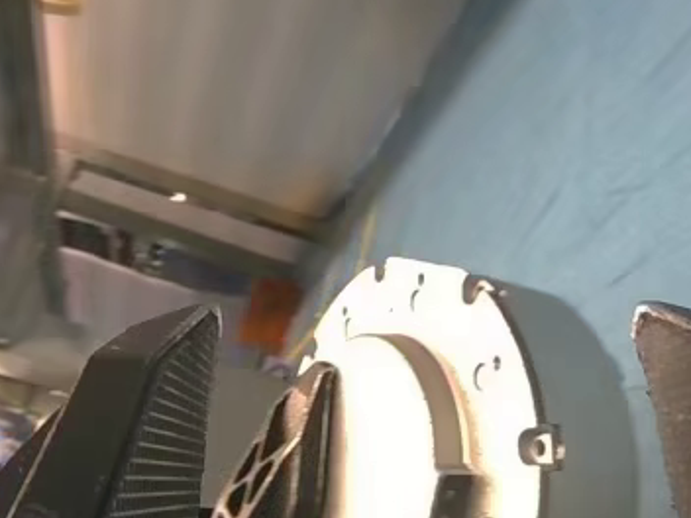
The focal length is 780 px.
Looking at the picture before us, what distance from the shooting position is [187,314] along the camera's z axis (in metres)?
0.096

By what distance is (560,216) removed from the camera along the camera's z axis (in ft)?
1.138

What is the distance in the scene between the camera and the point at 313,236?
1.005 m

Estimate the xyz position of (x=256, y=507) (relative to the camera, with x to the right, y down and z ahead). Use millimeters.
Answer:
(-17, 48, 151)

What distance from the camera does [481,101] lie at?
534 mm

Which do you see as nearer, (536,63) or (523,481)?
(523,481)

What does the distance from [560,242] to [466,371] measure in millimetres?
229

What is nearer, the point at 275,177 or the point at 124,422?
the point at 124,422

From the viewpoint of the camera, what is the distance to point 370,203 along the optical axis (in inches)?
32.06

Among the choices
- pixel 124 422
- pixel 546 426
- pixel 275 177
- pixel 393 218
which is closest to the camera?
pixel 124 422

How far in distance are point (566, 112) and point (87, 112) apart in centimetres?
67.7

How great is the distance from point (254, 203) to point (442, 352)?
2.818 feet

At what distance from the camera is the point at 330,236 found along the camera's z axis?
95.3 cm

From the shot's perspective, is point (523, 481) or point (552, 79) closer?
point (523, 481)

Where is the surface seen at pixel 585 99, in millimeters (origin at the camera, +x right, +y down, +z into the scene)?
(112, -75, 362)

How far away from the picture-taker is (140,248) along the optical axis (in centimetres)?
119.5

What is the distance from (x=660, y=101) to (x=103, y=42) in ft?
2.249

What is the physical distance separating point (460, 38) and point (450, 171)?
6.64 inches

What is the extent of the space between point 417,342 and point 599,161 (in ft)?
0.721

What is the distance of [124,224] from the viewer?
3.402ft

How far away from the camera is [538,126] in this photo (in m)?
0.408

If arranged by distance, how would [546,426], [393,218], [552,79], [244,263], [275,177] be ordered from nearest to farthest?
[546,426], [552,79], [393,218], [275,177], [244,263]

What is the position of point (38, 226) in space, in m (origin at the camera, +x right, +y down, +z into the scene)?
(-0.382, -0.040, 0.958)
